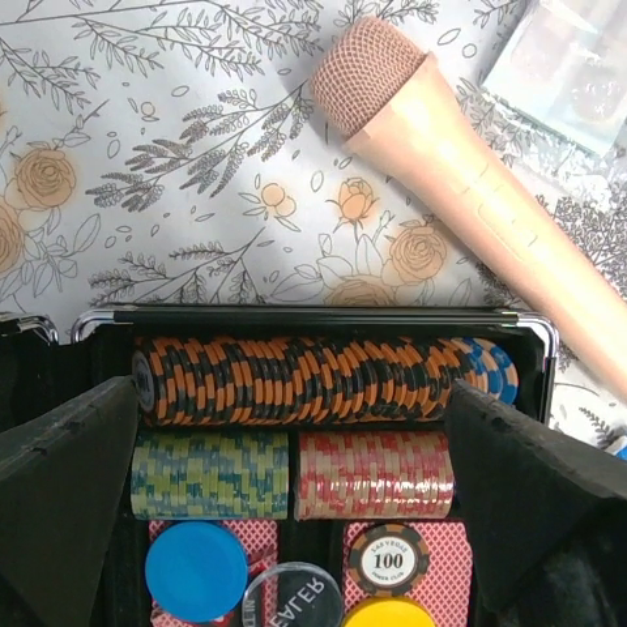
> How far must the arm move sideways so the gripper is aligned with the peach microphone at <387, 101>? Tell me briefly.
3.7 cm right to line up with the peach microphone at <387, 101>.
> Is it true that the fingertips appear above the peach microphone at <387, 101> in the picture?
No.
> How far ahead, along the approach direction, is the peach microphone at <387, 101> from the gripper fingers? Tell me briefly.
About 11.7 cm along the axis.
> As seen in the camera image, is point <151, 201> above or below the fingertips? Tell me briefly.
Point <151, 201> appears above the fingertips in the camera image.
